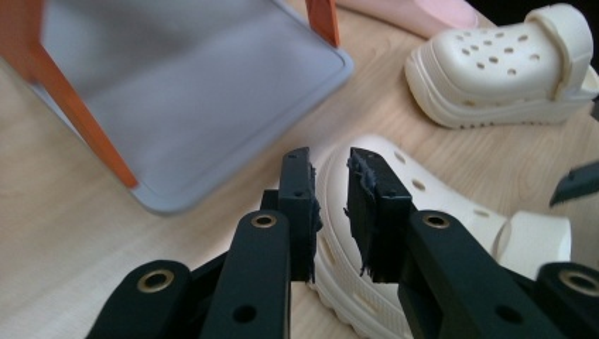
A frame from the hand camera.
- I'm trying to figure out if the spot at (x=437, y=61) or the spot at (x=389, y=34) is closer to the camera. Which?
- The spot at (x=437, y=61)
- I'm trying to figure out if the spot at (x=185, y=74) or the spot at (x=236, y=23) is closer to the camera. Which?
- The spot at (x=185, y=74)
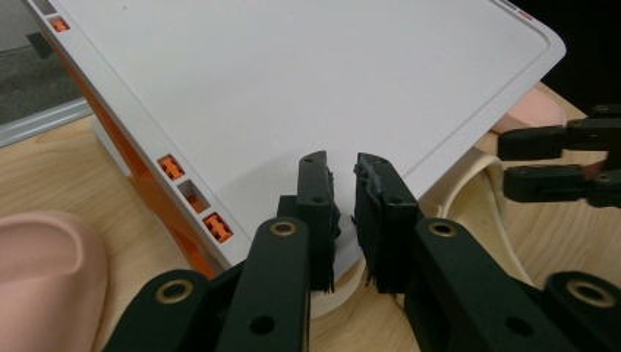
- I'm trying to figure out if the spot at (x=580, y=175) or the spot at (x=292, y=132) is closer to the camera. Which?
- The spot at (x=292, y=132)
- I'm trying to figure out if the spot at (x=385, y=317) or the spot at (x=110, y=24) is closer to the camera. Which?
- The spot at (x=110, y=24)
